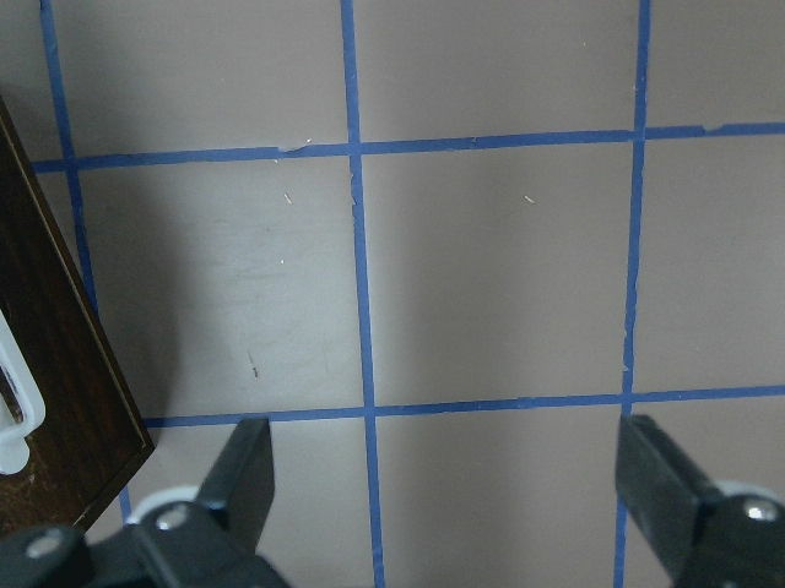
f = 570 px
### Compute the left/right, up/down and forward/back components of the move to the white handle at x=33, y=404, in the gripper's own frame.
Left by 24.3 centimeters, then down by 7.0 centimeters, then forward by 17.9 centimeters.

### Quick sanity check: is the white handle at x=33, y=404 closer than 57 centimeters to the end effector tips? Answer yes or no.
Yes.

